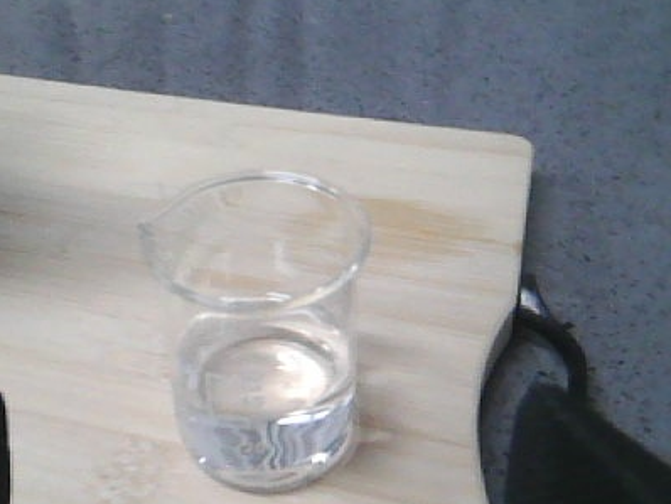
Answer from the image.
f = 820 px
Question: So how far is point [560, 155] from point [533, 292]?
A) 0.012 meters
B) 0.109 meters
C) 0.025 meters
D) 0.052 meters
Answer: B

Question: Point [656, 245] from point [154, 262], distance?
A) 0.195 meters
B) 0.304 meters
C) 0.476 meters
Answer: A

Question: Tell me the distance from the viewpoint to point [533, 292].
A) 0.177 meters
B) 0.121 meters
C) 0.259 meters
Answer: C

Question: Any idea how far point [643, 152] is from point [258, 145]?
A) 0.078 meters
B) 0.324 meters
C) 0.159 meters
D) 0.038 meters
Answer: C

Question: What's the distance from my viewpoint to point [656, 245]?
A) 0.300 meters
B) 0.514 meters
Answer: A

